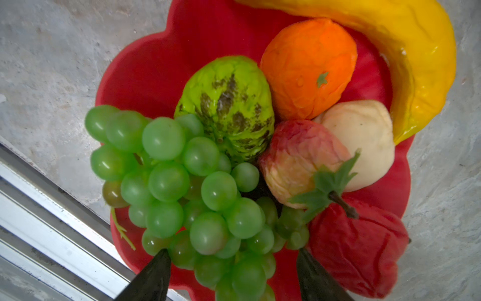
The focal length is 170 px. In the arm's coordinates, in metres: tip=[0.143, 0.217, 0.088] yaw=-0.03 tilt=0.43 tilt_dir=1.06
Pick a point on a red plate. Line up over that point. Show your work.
Red plate: at (145, 68)
Where the gripper would land: (218, 204)
Offset right in the image ≈ -0.052 m
Offset up in the image ≈ 0.102 m
Image right, in the arm's axes = (cos(yaw), sin(yaw)) = (cos(-0.03), sin(-0.03)) = (1.000, -0.030)
Image up, in the arm's axes = (-sin(yaw), cos(yaw)) = (0.030, 1.000)
Move = offset right × image right + offset up × image up = -0.052 × (1.000, -0.030) + 0.102 × (0.030, 1.000) = (-0.049, 0.104) m
Goal = tip + move = (0.143, 0.217) + (-0.049, 0.104) = (0.094, 0.321) m
Distance to move = √((-0.049)² + 0.104²) = 0.115 m
Lined up already (within 0.02 m)? 0.115 ≥ 0.02, so no
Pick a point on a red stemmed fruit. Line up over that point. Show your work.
Red stemmed fruit: at (365, 247)
Where the gripper would land: (218, 204)
Offset right in the image ≈ 0.089 m
Offset up in the image ≈ -0.006 m
Image right, in the arm's axes = (cos(yaw), sin(yaw)) = (cos(-0.03), sin(-0.03)) = (1.000, -0.030)
Image up, in the arm's axes = (-sin(yaw), cos(yaw)) = (0.030, 1.000)
Move = offset right × image right + offset up × image up = 0.089 × (1.000, -0.030) + (-0.006) × (0.030, 1.000) = (0.089, -0.009) m
Goal = tip + move = (0.143, 0.217) + (0.089, -0.009) = (0.232, 0.208) m
Distance to move = √(0.089² + (-0.009)²) = 0.089 m
Lined up already (within 0.02 m)? 0.089 ≥ 0.02, so no
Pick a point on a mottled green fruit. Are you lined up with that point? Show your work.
Mottled green fruit: at (228, 104)
Where the gripper would land: (218, 204)
Offset right in the image ≈ -0.003 m
Offset up in the image ≈ 0.077 m
Image right, in the arm's axes = (cos(yaw), sin(yaw)) = (cos(-0.03), sin(-0.03)) = (1.000, -0.030)
Image up, in the arm's axes = (-sin(yaw), cos(yaw)) = (0.030, 1.000)
Move = offset right × image right + offset up × image up = -0.003 × (1.000, -0.030) + 0.077 × (0.030, 1.000) = (-0.001, 0.077) m
Goal = tip + move = (0.143, 0.217) + (-0.001, 0.077) = (0.142, 0.294) m
Distance to move = √((-0.001)² + 0.077²) = 0.077 m
Lined up (within 0.02 m)? 0.077 ≥ 0.02, so no
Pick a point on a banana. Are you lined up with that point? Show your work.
Banana: at (416, 65)
Where the gripper would land: (218, 204)
Offset right in the image ≈ 0.120 m
Offset up in the image ≈ 0.106 m
Image right, in the arm's axes = (cos(yaw), sin(yaw)) = (cos(-0.03), sin(-0.03)) = (1.000, -0.030)
Image up, in the arm's axes = (-sin(yaw), cos(yaw)) = (0.030, 1.000)
Move = offset right × image right + offset up × image up = 0.120 × (1.000, -0.030) + 0.106 × (0.030, 1.000) = (0.123, 0.102) m
Goal = tip + move = (0.143, 0.217) + (0.123, 0.102) = (0.266, 0.319) m
Distance to move = √(0.123² + 0.102²) = 0.160 m
Lined up (within 0.02 m)? 0.160 ≥ 0.02, so no
